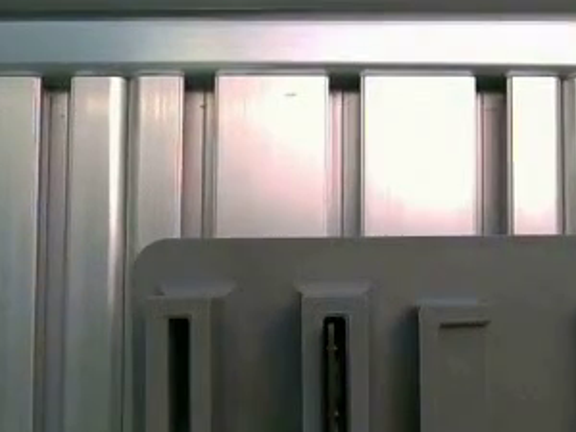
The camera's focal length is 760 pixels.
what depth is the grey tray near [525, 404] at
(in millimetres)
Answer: 194 millimeters.
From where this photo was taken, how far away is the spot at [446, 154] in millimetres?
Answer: 204 millimeters.
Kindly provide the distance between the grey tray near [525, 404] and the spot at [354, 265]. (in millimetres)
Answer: 56 millimeters.
